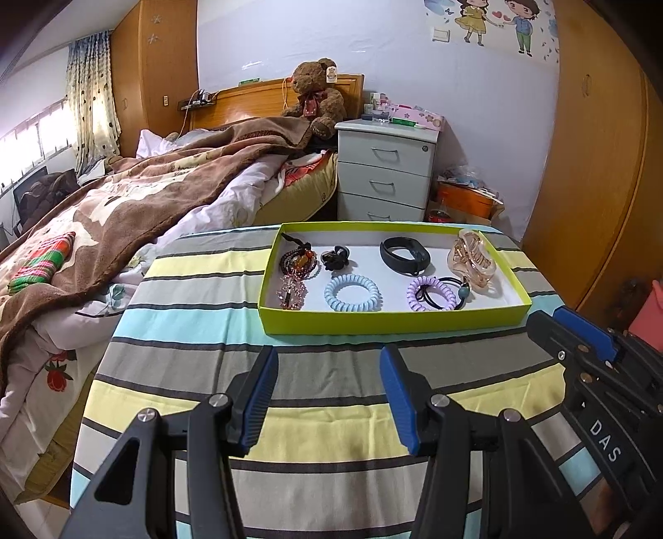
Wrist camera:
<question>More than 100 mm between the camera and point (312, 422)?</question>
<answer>yes</answer>
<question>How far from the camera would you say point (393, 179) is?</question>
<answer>906 mm</answer>
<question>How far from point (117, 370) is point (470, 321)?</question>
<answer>342 mm</answer>
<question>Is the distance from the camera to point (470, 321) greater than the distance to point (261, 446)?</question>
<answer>yes</answer>
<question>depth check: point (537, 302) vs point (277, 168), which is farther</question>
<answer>point (277, 168)</answer>
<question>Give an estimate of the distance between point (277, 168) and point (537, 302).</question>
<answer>838 mm</answer>
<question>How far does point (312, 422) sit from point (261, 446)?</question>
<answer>41 mm</answer>
